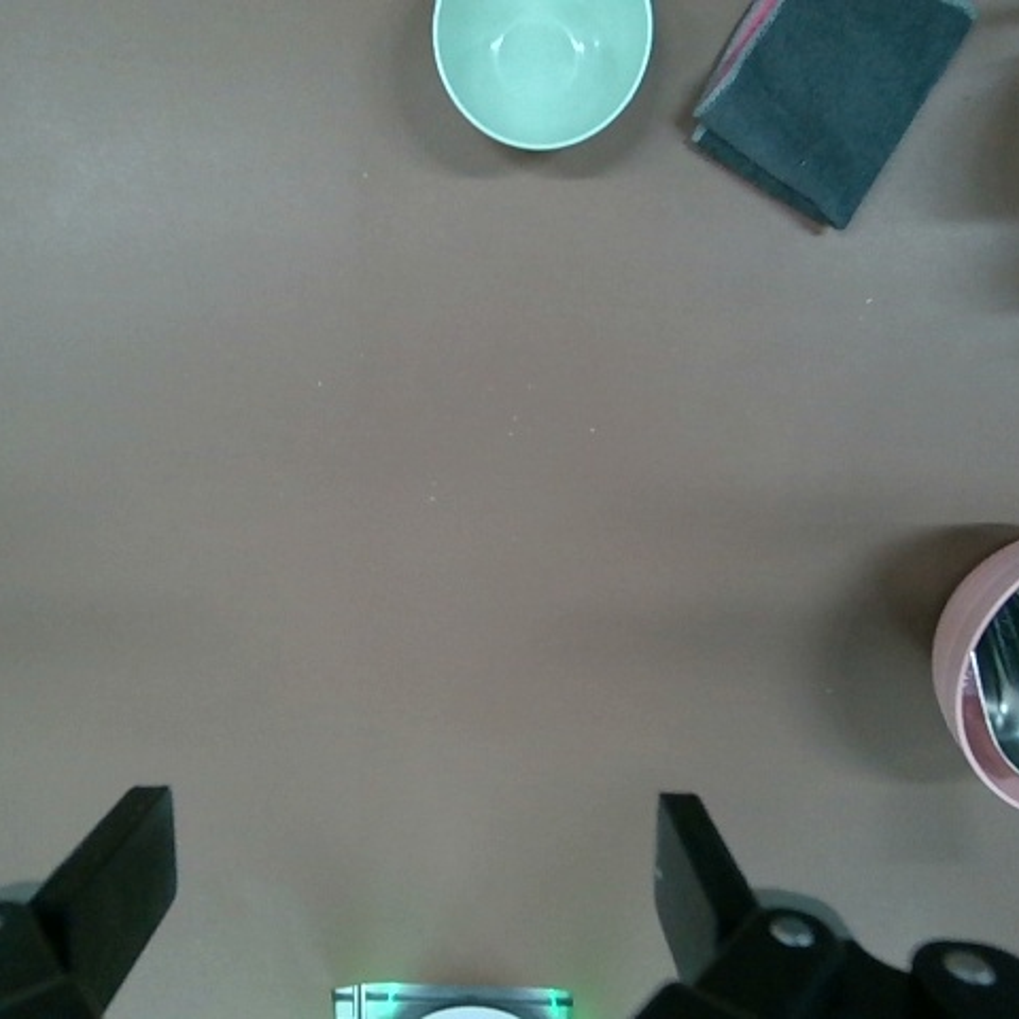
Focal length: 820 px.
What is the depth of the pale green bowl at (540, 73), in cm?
45.9
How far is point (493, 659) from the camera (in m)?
0.594
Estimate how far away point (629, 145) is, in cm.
50.7
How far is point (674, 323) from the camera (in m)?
0.534
